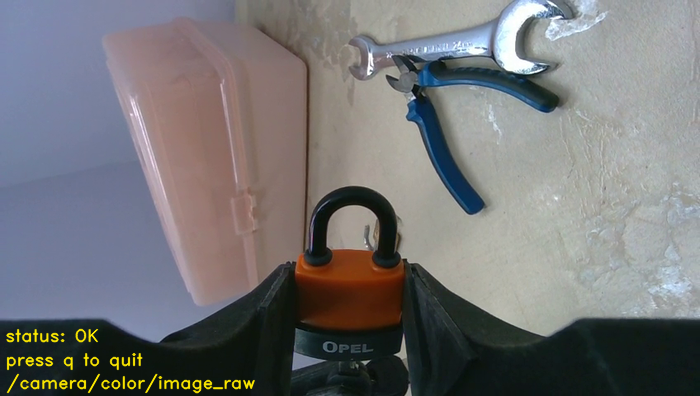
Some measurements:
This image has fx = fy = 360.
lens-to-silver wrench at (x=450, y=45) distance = 272 millimeters.
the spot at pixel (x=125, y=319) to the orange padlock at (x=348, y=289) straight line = 782 millimeters.
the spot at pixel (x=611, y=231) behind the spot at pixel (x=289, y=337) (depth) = 111 millimeters.
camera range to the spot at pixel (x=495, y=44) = 240 millimeters.
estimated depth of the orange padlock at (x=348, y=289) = 130 millimeters.
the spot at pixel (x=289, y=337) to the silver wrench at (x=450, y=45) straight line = 245 millimeters.
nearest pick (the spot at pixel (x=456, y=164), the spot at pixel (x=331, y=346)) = The spot at pixel (x=331, y=346).
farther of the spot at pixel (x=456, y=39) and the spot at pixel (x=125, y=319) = The spot at pixel (x=125, y=319).
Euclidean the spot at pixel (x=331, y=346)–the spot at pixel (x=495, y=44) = 218 millimeters.
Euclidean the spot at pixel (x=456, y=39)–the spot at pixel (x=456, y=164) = 100 millimeters.
